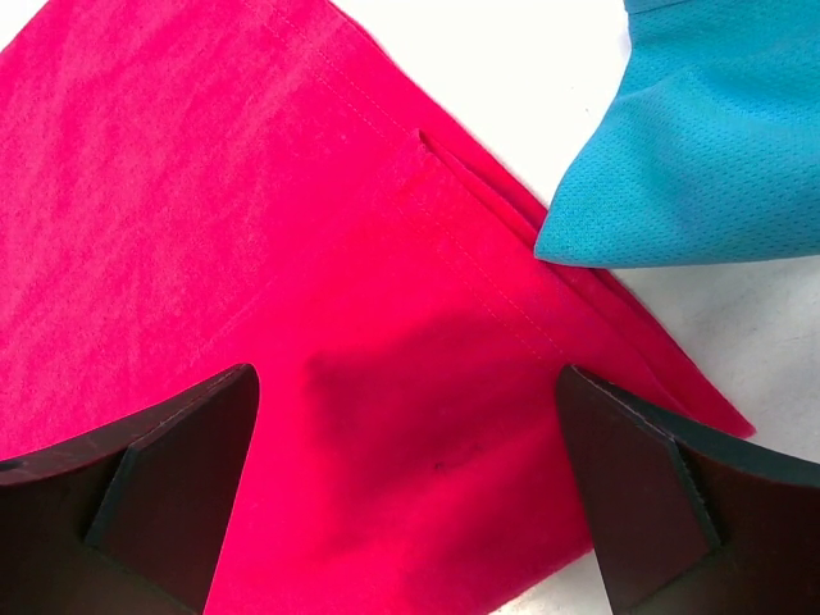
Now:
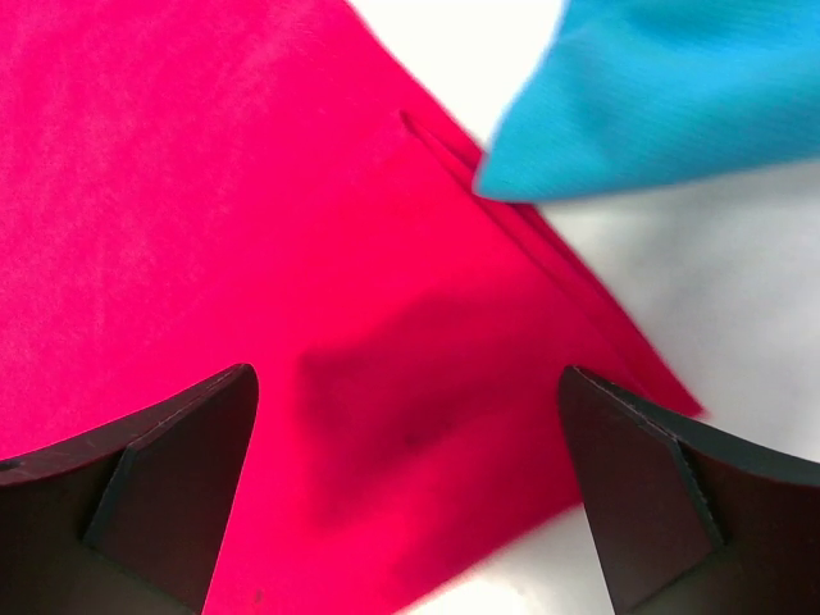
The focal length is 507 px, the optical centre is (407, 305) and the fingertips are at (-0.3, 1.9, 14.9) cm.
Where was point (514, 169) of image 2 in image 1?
[576, 233]
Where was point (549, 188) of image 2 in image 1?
[613, 255]
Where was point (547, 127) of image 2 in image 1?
[612, 191]
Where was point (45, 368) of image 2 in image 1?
[84, 398]
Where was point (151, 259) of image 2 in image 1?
[182, 288]
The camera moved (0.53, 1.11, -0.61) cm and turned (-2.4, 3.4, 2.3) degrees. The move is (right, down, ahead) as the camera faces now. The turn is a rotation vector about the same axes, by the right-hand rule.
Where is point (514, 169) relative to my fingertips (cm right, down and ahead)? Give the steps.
Same point in image 1: (576, 233)
Lens distortion: small
Without the rotation = (576, 233) rotated by (2.4, -3.4, -2.3) degrees = (541, 207)
Disparity in y = 207 - 169 = 38 px
Pixels from centre = 207 - 305 = -98 px
Depth = (focal length * move down - pixels from centre * move ahead) / disparity = (507 * 1.11 - (-98) * (-0.61)) / 38 = (562.77 - 59.78) / 38 = 502.99 / 38 = 13.2 cm
Right of the camera = (x - centre x) * depth / focal length = (514 - 407) * 13.2 / 507 = 2.8 cm
Down from the camera = (y - centre y) * depth / focal length = (169 - 305) * 13.2 / 507 = -3.5 cm
From the fingertips = (right, down, depth) - fingertips = (2.8, -3.5, 13.2) - (-0.3, 1.9, 14.9) = (3.1, -5.4, -1.7) cm
Would the fingertips close on that exact spot? no
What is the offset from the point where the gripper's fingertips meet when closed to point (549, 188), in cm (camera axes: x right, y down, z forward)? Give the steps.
Same point in image 1: (613, 255)
Lens distortion: small
Without the rotation = (613, 255) rotated by (2.4, -3.4, -2.3) degrees = (577, 227)
Disparity in y = 227 - 188 = 39 px
Pixels from centre = 227 - 305 = -78 px
Depth = (focal length * move down - pixels from centre * move ahead) / disparity = (507 * 1.11 - (-78) * (-0.61)) / 39 = (562.77 - 47.58) / 39 = 515.19 / 39 = 13.2 cm
Right of the camera = (x - centre x) * depth / focal length = (549 - 407) * 13.2 / 507 = 3.7 cm
Down from the camera = (y - centre y) * depth / focal length = (188 - 305) * 13.2 / 507 = -3.0 cm
From the fingertips = (right, down, depth) - fingertips = (3.7, -3.0, 13.2) - (-0.3, 1.9, 14.9) = (4.0, -4.9, -1.7) cm
Would the fingertips close on that exact spot? no
